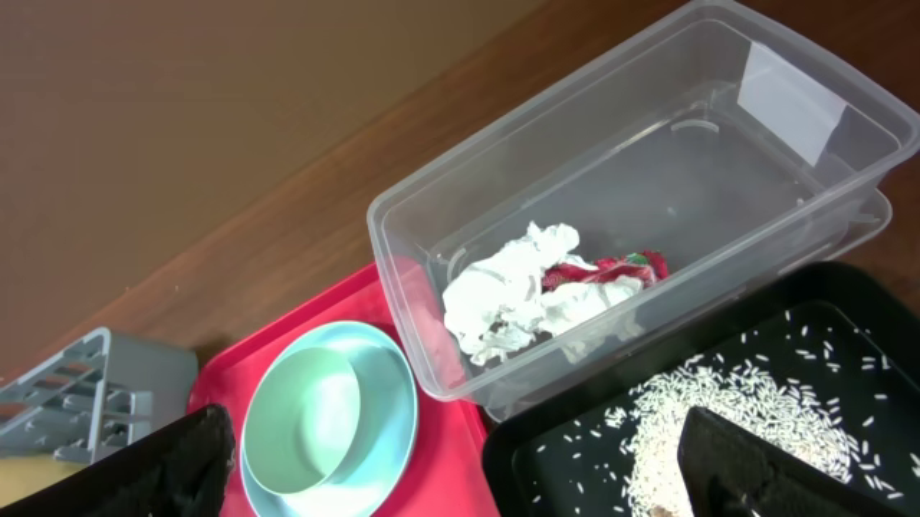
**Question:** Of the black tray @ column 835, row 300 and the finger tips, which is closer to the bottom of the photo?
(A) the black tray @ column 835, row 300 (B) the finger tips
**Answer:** B

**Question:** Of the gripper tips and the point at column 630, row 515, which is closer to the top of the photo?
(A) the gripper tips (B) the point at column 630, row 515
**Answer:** A

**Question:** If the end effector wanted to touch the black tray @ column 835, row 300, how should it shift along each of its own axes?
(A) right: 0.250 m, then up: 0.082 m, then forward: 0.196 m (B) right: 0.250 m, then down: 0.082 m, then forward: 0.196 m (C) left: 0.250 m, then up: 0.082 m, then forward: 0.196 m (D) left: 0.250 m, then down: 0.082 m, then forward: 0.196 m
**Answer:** B

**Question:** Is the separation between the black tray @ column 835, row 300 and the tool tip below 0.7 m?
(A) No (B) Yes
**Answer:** B

